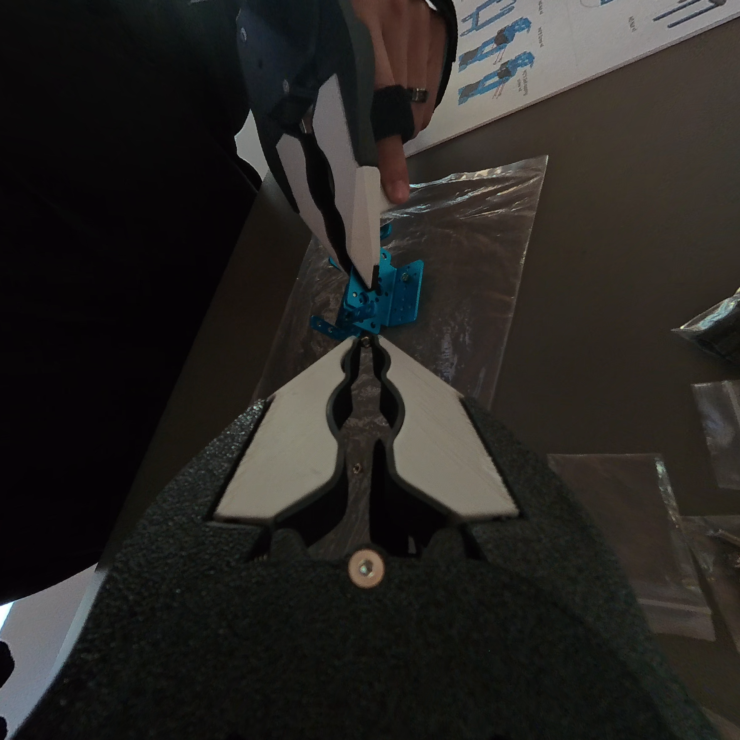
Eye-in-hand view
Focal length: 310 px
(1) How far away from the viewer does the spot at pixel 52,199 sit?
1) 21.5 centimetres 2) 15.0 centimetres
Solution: 1
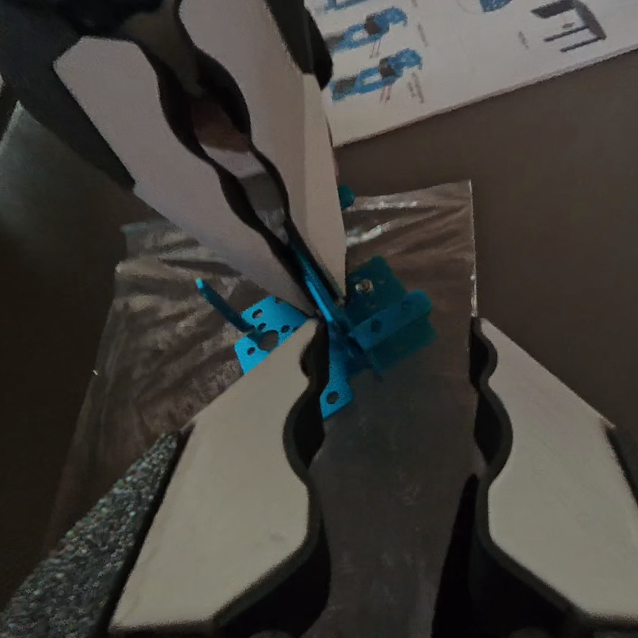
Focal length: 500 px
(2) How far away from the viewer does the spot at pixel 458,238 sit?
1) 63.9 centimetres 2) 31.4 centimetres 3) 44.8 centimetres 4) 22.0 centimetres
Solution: 4
